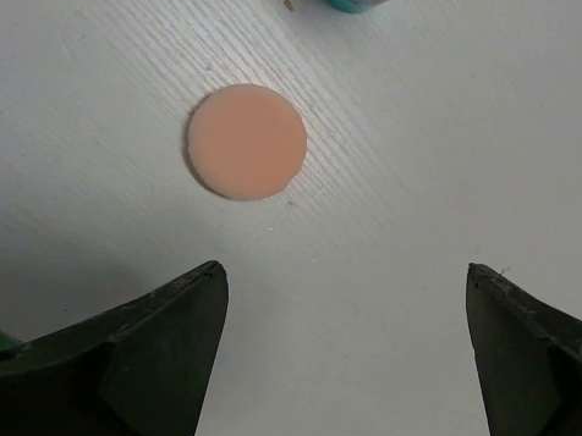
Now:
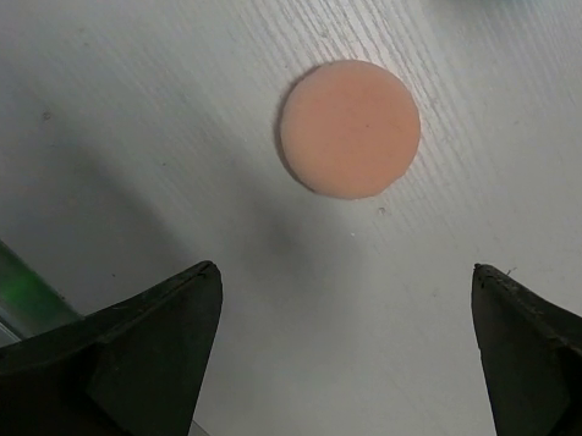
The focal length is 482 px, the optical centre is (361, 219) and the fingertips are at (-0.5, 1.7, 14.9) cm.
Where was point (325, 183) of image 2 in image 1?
[237, 189]
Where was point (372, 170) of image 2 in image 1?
[273, 170]
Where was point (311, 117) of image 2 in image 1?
[212, 137]
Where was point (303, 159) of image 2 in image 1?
[214, 173]
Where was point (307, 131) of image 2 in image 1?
[211, 149]
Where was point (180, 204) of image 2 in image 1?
[111, 234]
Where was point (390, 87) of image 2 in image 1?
[273, 101]
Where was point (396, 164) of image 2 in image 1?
[292, 162]
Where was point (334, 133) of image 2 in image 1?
[235, 147]
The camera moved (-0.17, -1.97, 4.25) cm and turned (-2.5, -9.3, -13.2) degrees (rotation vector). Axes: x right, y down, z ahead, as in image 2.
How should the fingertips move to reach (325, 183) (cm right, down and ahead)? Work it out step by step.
Same point in image 1: (237, 189)
Lens distortion: small
Without the rotation = (237, 189) rotated by (2.5, 9.3, 13.2) degrees = (329, 151)
Shift in y = 151 - 183 = -32 px
Pixels from centre = 151 - 219 = -68 px
Depth = (focal length × move down - pixels from centre × move ahead) / shift = (482 × (-1.97) - (-68) × 4.25) / (-32) = (-949.54 - (-289)) / (-32) = -660.54 / (-32) = 20.6 cm
Right of the camera = (x - centre x) × depth / focal length = (325 - 361) × 20.6 / 482 = -1.5 cm
Down from the camera = (y - centre y) × depth / focal length = (183 - 219) × 20.6 / 482 = -1.5 cm
Offset = (right, down, depth) - fingertips = (-1.5, -1.5, 20.6) - (-0.5, 1.7, 14.9) = (-1.0, -3.2, 5.7) cm
Is that point where the fingertips would close? no
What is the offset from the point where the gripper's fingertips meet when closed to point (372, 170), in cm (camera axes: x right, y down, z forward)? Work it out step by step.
Same point in image 1: (273, 170)
Lens distortion: small
Without the rotation = (273, 170) rotated by (2.5, 9.3, 13.2) degrees = (367, 140)
Shift in y = 140 - 170 = -30 px
Pixels from centre = 140 - 219 = -79 px
Depth = (focal length × move down - pixels from centre × move ahead) / shift = (482 × (-1.97) - (-79) × 4.25) / (-30) = (-949.54 - (-335.75)) / (-30) = -613.79 / (-30) = 20.5 cm
Right of the camera = (x - centre x) × depth / focal length = (372 - 361) × 20.5 / 482 = 0.5 cm
Down from the camera = (y - centre y) × depth / focal length = (170 - 219) × 20.5 / 482 = -2.1 cm
Offset = (right, down, depth) - fingertips = (0.5, -2.1, 20.5) - (-0.5, 1.7, 14.9) = (1.0, -3.8, 5.6) cm
Is that point where the fingertips would close? no
